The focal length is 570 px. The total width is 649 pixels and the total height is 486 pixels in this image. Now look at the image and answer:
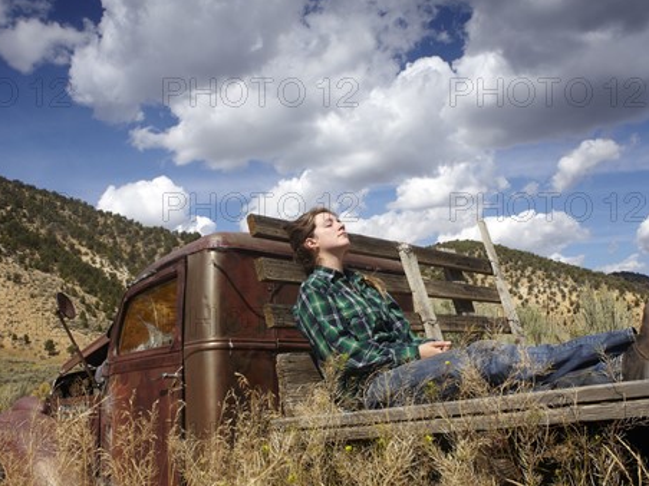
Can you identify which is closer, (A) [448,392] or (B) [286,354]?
(A) [448,392]

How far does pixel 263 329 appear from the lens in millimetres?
3433

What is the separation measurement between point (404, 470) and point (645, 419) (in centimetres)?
92

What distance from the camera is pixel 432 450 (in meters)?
2.25

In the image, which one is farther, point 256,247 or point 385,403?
point 256,247

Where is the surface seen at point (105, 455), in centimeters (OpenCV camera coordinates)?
(-100, 97, 256)

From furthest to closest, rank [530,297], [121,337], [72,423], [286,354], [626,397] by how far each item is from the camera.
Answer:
[530,297] > [121,337] > [286,354] > [72,423] > [626,397]

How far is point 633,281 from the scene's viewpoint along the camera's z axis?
1975 inches

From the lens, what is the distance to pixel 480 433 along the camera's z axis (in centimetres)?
232

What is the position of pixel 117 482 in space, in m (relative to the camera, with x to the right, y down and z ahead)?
(-1.07, 1.23, 2.89)

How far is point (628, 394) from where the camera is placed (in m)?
1.96

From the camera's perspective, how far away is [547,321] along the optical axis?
38.6 feet

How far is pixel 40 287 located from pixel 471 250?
106ft

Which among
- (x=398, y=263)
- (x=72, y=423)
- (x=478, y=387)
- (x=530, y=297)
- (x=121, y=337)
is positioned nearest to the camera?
(x=478, y=387)

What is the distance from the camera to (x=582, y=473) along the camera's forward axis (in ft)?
7.04

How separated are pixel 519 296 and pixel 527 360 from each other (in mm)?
36282

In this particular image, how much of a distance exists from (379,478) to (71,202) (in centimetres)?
4665

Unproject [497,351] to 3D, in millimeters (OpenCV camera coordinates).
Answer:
(771, 489, 2587)

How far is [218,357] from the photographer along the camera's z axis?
3150 millimetres

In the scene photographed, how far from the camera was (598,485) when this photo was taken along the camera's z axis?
94.6 inches

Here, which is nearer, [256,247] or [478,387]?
[478,387]

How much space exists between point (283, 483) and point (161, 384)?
122 centimetres

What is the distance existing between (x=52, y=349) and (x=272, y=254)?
23406 mm
